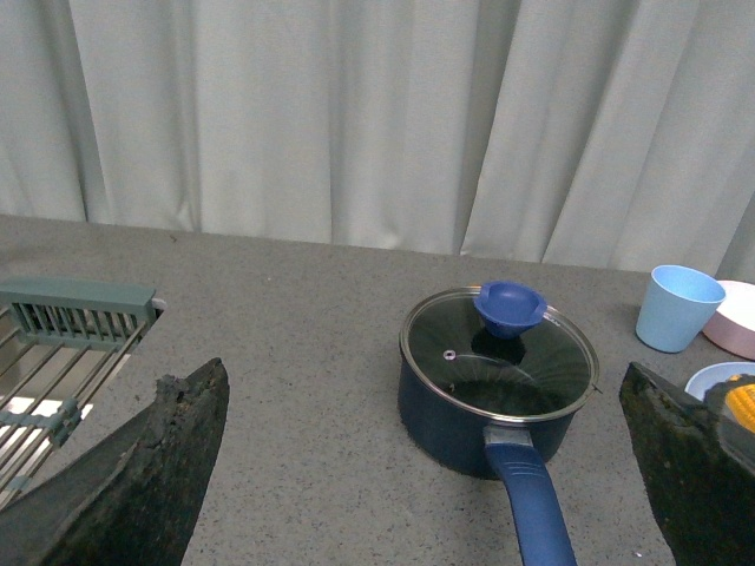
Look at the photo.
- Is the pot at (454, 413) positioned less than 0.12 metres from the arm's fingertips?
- nope
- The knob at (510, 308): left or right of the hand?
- right
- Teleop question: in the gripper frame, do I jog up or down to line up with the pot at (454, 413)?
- down
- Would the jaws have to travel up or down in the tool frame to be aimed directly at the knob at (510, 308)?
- down
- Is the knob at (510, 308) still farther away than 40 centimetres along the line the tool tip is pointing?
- nope
